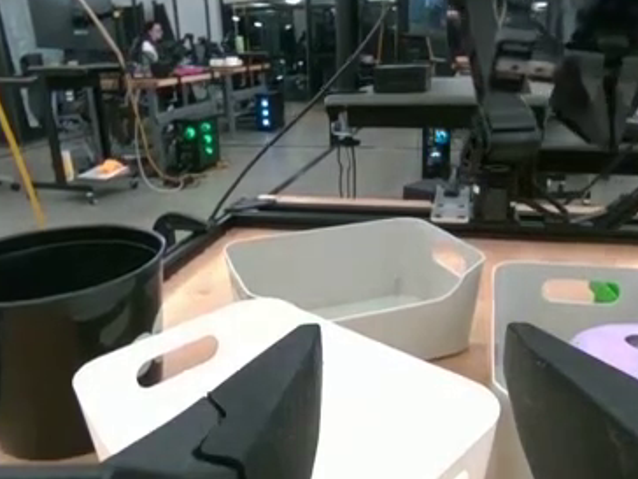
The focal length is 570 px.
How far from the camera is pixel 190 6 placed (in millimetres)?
5437

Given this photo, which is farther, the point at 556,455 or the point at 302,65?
the point at 302,65

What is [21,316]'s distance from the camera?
329 millimetres

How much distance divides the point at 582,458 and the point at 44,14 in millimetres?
5202

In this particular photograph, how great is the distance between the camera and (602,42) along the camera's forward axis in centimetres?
45.0

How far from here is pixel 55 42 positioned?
4.528 meters

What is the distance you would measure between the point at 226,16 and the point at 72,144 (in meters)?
1.869

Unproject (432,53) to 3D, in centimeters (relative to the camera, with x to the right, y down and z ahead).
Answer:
(26.3, -43.1, 130.2)

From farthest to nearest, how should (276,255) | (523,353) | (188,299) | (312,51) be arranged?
1. (312,51)
2. (188,299)
3. (276,255)
4. (523,353)

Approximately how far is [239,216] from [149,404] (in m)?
0.523

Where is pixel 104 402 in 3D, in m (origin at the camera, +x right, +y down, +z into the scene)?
(-0.114, 0.087, 0.309)

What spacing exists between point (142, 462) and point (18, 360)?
0.328 metres

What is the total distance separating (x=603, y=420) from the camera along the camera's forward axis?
6.8 cm

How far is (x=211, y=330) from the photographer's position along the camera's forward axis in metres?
0.370

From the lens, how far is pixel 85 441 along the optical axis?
382 mm

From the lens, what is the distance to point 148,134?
474.7cm

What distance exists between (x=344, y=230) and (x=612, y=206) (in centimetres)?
39.2

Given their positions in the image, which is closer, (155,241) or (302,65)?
(155,241)

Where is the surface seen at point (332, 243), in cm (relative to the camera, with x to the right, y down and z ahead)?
(1.4, 0.3, 55.0)

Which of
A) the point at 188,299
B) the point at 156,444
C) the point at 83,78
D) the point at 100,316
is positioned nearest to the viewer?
the point at 156,444

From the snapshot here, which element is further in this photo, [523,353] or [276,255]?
[276,255]

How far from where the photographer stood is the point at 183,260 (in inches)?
27.58

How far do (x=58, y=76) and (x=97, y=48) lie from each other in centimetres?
47.6
